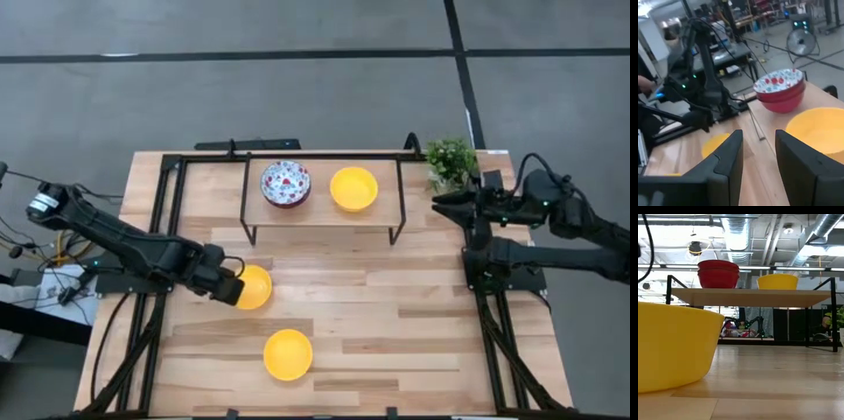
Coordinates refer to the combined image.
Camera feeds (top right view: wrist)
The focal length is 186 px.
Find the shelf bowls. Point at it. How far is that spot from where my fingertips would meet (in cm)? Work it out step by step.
Where the fingertips would meet: at (759, 135), depth ~ 10.9 cm
Shelf bowls: at (780, 91), depth ~ 39.2 cm
Ahead = object depth - fingertip depth = 39.2 - 10.9 = 28.3 cm
Right of the fingertips ~ 7.2 cm
Down from the fingertips ~ -4.6 cm
Total distance = sqrt(ahead**2 + right**2 + down**2) = sqrt(28.3**2 + 7.2**2 + (-4.6)**2) = 29.6 cm
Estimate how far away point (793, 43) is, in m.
3.652
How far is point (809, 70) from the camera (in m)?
3.129
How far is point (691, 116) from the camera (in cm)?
54.7
